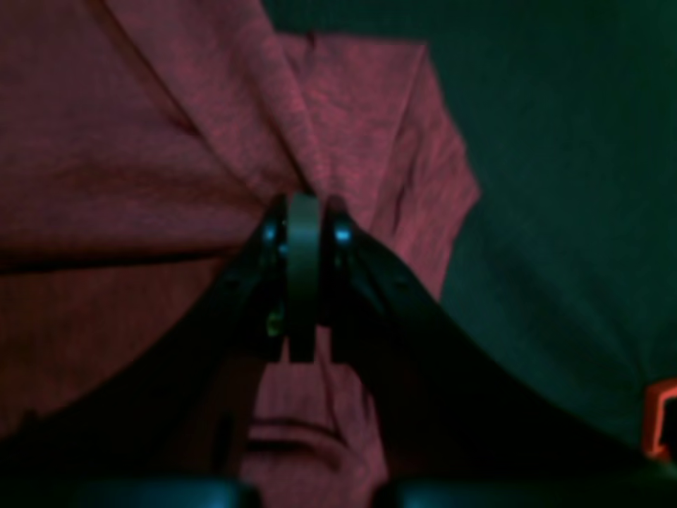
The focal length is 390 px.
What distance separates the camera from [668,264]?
20.7cm

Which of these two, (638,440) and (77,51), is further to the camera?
(638,440)

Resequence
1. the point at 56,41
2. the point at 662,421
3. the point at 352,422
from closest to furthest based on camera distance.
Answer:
1. the point at 56,41
2. the point at 352,422
3. the point at 662,421

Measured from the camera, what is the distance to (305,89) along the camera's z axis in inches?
5.36

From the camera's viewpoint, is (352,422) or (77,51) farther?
(352,422)

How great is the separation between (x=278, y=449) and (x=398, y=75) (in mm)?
154

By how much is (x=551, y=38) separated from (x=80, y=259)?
7.92 inches

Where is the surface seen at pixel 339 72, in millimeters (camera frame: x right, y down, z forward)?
(0, -66, 140)

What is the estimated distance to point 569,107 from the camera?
0.17 metres

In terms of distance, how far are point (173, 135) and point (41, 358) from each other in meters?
0.09

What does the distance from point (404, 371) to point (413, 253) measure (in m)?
0.10

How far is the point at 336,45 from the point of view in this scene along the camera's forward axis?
5.48 inches

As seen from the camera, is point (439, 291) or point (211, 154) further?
point (439, 291)

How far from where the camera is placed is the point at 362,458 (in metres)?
0.16

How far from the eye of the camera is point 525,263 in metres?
0.18

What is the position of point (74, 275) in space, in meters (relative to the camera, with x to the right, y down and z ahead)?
(-0.089, 0.007, 0.125)

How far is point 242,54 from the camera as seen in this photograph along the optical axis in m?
0.11

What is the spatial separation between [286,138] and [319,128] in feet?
0.07

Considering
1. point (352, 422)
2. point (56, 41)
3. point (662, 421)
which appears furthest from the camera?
point (662, 421)

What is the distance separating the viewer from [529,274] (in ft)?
0.59

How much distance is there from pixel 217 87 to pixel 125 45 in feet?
0.11

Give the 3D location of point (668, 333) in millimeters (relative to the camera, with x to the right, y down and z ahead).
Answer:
(176, 42, 215)

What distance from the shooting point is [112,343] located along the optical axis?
0.428ft
